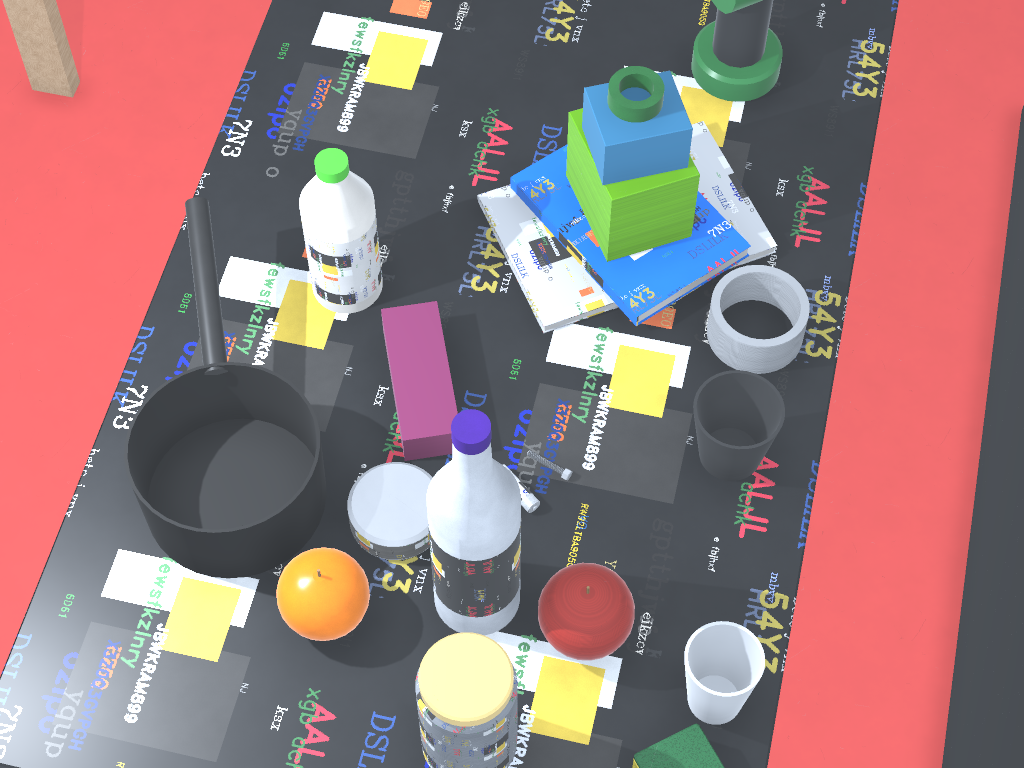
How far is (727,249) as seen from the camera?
182.2 cm

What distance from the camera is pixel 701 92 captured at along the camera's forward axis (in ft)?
6.434

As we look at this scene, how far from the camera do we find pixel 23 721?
160.2cm

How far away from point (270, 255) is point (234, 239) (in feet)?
0.137

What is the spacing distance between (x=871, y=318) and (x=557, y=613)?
1477 millimetres

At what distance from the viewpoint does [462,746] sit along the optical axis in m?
1.487

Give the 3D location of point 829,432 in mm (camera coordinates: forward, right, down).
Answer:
(2825, 477, 73)

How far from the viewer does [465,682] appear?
4.800 ft

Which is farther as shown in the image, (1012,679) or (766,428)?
(1012,679)

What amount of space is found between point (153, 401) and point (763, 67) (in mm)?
721

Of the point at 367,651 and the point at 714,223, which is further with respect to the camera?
the point at 714,223

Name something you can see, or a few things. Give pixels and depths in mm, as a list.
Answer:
- jar (467, 703): 1454 mm

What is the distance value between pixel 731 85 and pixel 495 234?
11.63 inches

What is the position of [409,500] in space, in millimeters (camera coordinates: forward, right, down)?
(1673, -91, 104)

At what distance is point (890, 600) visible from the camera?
268.2 cm

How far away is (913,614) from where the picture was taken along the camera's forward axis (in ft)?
8.762

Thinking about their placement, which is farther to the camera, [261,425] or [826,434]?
[826,434]

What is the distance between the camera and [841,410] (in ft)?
9.333
